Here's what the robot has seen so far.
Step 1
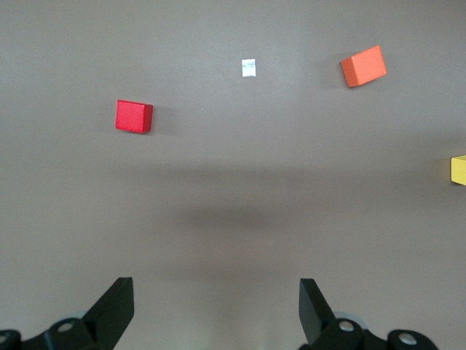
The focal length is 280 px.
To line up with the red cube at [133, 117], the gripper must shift left.
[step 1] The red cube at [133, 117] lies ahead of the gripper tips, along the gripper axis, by 13 inches.
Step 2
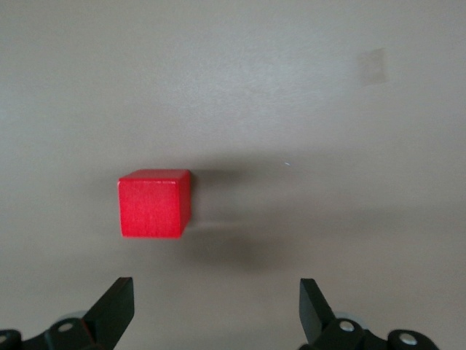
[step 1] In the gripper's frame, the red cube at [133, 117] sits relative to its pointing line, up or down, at 5 inches up.
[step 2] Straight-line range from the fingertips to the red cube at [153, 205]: 3 inches.
